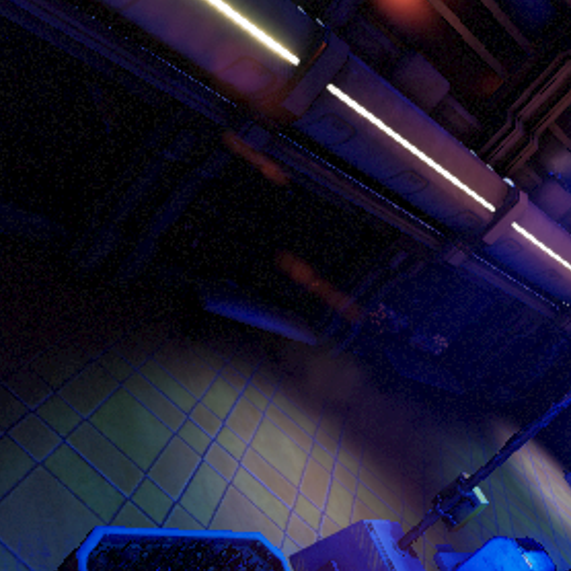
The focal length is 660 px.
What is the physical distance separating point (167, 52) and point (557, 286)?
9724mm

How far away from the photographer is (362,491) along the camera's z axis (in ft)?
33.4

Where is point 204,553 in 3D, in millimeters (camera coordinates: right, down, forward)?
(-695, 2255, 5934)

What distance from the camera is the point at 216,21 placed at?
6.64m

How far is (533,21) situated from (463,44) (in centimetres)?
130

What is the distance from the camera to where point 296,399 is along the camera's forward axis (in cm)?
1090

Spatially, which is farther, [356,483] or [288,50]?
[356,483]

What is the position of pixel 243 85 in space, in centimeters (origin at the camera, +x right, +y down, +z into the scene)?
(-49, -238, 751)

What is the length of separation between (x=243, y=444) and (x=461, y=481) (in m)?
2.91

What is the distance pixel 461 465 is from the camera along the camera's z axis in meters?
13.5

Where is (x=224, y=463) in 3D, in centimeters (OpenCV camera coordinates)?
(-75, 214, 844)

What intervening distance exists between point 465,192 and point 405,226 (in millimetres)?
1109

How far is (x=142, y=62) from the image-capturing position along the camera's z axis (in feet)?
23.0

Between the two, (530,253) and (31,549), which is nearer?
(31,549)

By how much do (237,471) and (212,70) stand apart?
16.1ft

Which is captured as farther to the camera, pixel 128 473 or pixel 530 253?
pixel 530 253

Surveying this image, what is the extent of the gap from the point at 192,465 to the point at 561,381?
14253mm

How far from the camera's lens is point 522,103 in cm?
1072

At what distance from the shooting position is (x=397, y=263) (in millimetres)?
11876

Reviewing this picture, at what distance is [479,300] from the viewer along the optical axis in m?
15.1

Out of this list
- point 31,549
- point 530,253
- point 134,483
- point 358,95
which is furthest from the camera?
point 530,253

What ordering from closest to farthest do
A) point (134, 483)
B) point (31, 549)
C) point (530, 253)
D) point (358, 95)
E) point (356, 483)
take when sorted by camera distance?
point (31, 549), point (134, 483), point (358, 95), point (356, 483), point (530, 253)

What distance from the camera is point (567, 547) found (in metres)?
14.1
